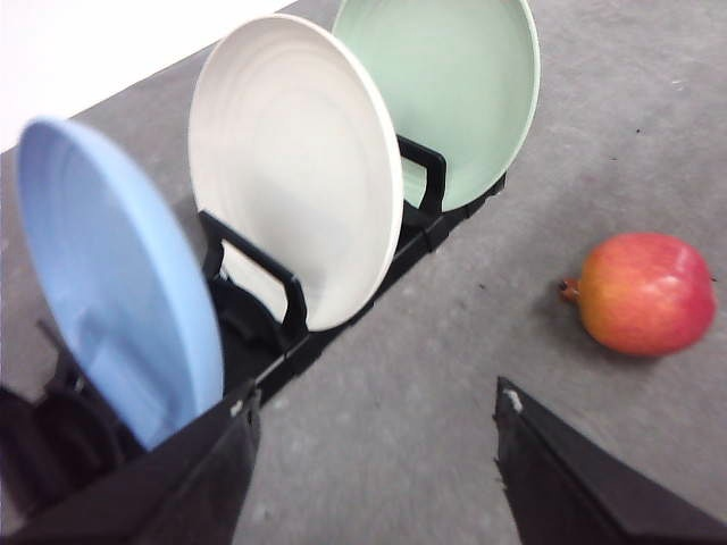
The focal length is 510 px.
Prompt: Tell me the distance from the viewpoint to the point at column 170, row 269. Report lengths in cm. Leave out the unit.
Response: 21.5

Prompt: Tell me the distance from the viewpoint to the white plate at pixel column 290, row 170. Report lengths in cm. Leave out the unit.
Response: 37.1

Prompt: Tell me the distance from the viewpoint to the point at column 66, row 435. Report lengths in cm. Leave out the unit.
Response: 32.3

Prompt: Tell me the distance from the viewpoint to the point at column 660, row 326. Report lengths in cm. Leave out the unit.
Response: 30.6

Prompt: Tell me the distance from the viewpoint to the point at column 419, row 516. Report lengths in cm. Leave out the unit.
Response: 30.0

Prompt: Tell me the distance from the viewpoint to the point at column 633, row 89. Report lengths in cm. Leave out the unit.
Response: 55.8

